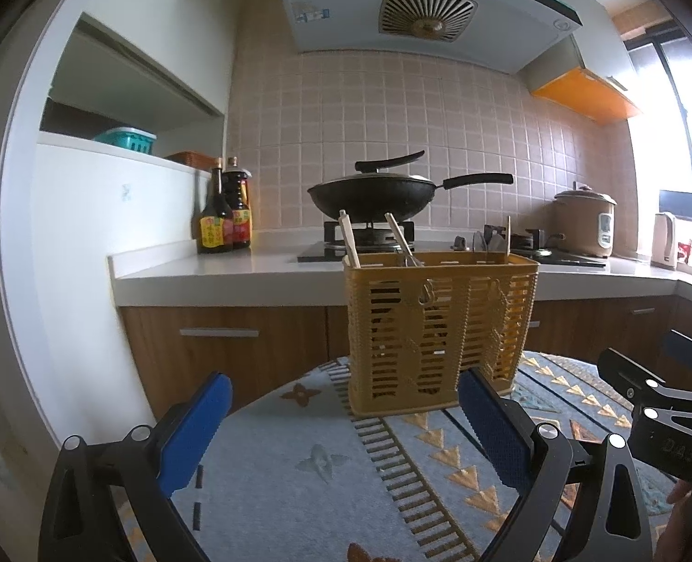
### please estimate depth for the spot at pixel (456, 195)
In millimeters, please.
942

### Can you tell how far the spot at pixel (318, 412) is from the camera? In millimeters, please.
258

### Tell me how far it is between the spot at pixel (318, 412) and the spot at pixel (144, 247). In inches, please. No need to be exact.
20

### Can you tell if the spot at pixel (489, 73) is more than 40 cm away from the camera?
yep

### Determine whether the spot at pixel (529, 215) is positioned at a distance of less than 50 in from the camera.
yep

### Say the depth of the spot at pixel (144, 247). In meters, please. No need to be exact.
0.50

